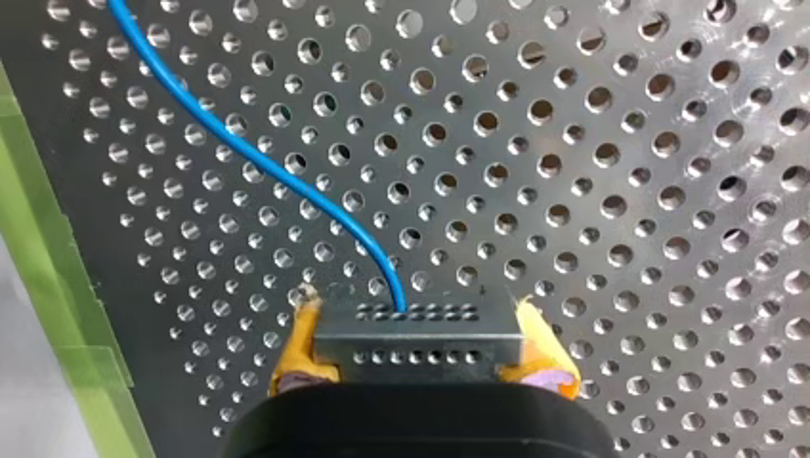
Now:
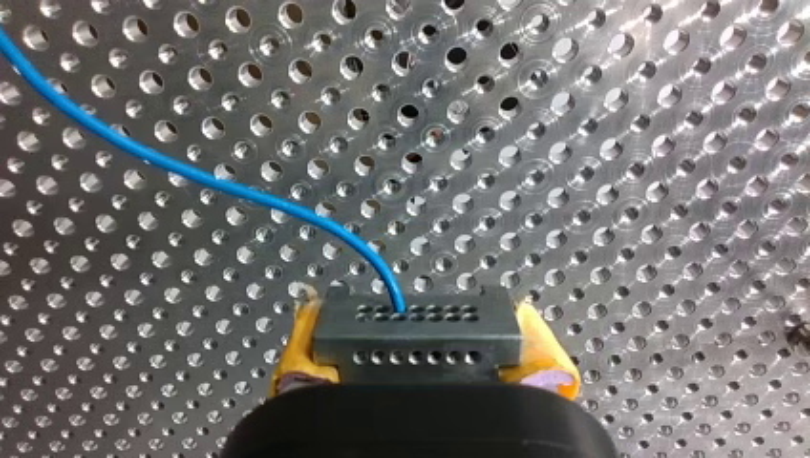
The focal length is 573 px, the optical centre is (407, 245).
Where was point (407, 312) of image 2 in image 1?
on the gripper
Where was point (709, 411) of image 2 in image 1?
out of view
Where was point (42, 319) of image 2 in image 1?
hidden
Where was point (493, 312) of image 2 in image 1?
on the gripper
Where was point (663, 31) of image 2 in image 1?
out of view
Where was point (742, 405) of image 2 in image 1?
out of view
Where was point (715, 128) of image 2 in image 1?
out of view
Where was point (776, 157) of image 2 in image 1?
out of view
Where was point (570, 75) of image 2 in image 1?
out of view
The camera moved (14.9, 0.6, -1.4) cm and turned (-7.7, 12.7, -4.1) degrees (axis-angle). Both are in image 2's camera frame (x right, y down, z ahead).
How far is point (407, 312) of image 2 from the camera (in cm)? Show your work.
In image 1: it moves with the camera, so can't triangulate
Depth ≈ 11.9 cm
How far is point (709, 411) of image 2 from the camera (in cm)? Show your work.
In image 1: out of view, so can't triangulate
Depth ≈ 30.0 cm
